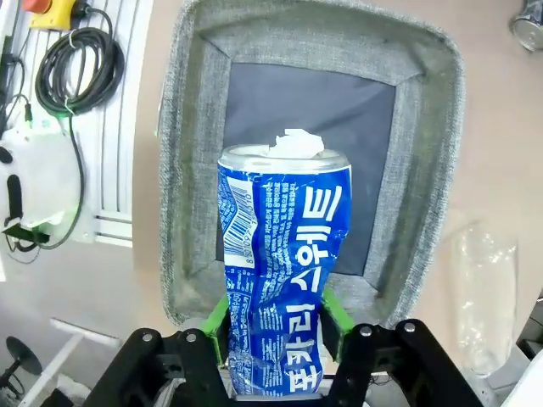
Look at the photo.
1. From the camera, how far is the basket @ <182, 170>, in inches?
9.7 inches or so.
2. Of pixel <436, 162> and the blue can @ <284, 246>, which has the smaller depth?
Pretty sure it's the blue can @ <284, 246>.
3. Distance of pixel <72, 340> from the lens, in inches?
Around 53.7 inches.
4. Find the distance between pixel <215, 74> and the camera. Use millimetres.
263 millimetres or so.
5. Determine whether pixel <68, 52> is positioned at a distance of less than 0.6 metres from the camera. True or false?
True
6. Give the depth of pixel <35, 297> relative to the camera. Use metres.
I'd say 1.381 metres.
